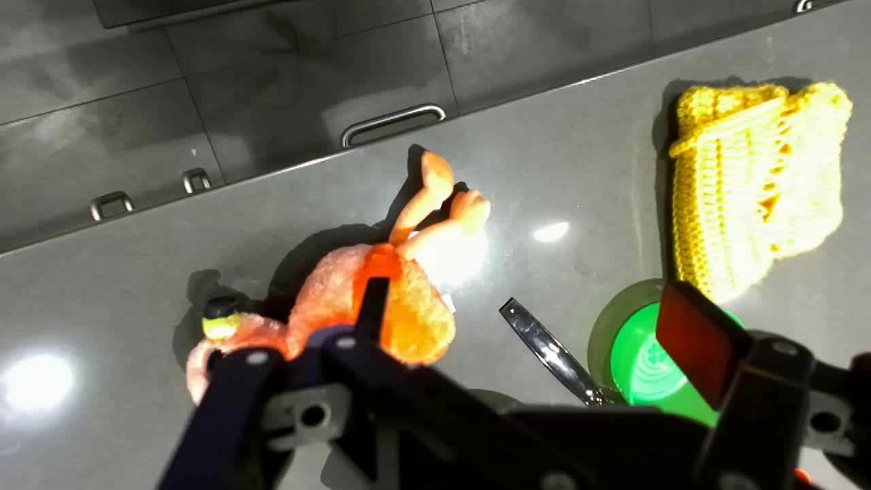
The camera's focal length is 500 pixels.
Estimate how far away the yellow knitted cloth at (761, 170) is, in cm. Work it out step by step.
True size ~ 15.1 cm
Edge pixels: (759, 86), (765, 273)
Size in the image = sqrt((765 - 759)**2 + (273 - 86)**2) = 187 px
Distance from the camera = focal length * true size / size in the image = 500 * 15.1 / 187 = 40.4 cm
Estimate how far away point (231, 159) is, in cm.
118.0
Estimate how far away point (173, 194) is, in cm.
116.9
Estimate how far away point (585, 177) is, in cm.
40.3
